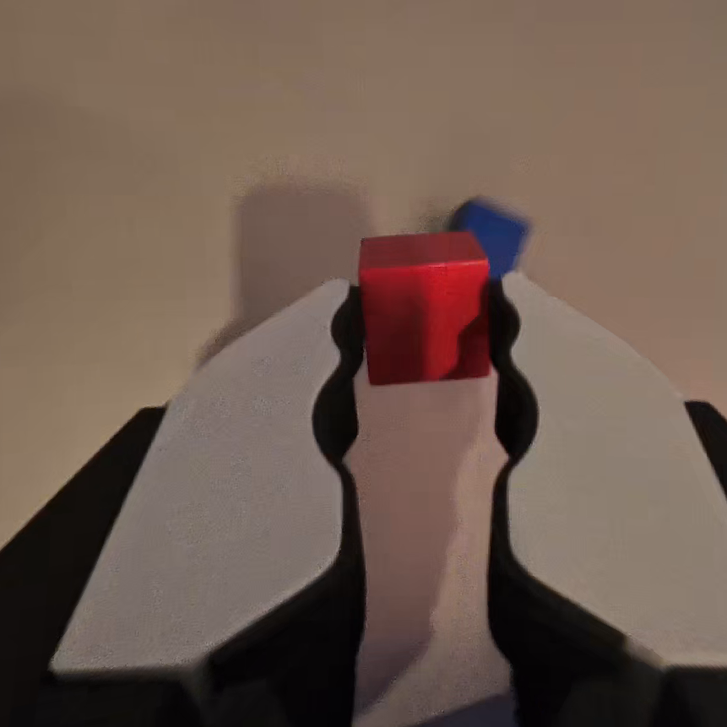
> For this image, determine the depth of the spot at pixel [643, 523].
Options: 152 millimeters | 75 millimeters | 307 millimeters | 37 millimeters
75 millimeters
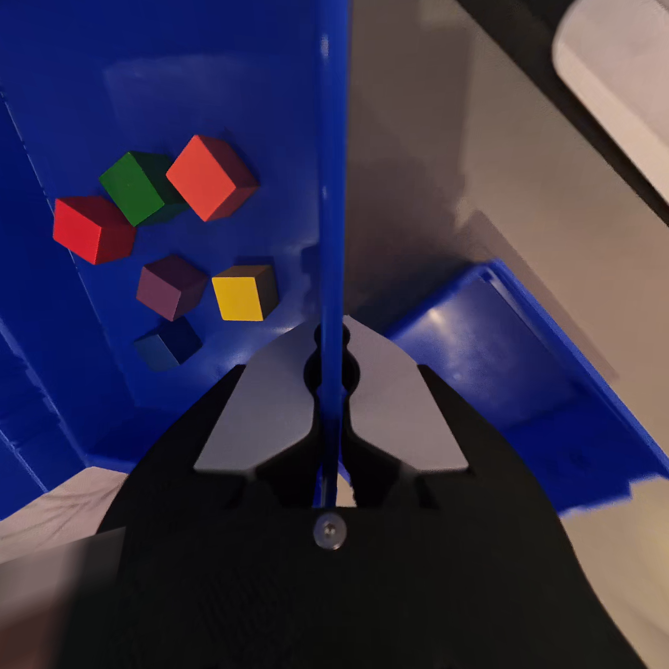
> For this image, determine the depth of the spot at pixel [521, 144].
Options: 239 millimeters | 2018 millimeters | 486 millimeters | 991 millimeters
239 millimeters
